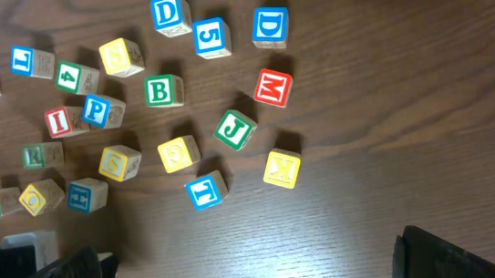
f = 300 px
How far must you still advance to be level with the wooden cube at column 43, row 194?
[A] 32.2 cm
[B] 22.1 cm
B
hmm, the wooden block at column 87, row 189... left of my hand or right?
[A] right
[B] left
B
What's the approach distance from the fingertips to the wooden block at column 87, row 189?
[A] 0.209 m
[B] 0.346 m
A
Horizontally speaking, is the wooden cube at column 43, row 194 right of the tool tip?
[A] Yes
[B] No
B
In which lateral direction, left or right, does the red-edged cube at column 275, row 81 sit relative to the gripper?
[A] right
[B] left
A
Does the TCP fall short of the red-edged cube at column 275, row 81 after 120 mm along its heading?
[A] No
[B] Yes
B
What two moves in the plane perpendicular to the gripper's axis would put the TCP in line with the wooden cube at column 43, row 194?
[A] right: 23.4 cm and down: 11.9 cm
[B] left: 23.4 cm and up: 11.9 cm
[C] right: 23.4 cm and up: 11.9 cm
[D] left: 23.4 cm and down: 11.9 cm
D
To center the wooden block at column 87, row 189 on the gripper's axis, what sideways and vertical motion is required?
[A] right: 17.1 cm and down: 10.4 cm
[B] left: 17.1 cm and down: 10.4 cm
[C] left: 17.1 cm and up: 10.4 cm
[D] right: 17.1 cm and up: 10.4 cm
B
